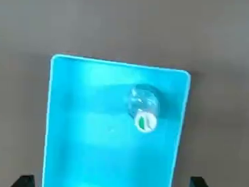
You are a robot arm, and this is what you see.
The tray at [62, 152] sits 22.7 inches from the camera.
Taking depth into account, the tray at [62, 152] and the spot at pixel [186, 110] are 11.2 inches apart.
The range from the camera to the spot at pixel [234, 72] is 21.5 inches.
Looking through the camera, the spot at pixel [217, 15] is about 20.7 inches away.
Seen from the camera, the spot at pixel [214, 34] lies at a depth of 21.0 inches.
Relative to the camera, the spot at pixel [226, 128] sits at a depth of 22.4 inches.
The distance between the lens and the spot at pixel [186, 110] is 22.3 inches.
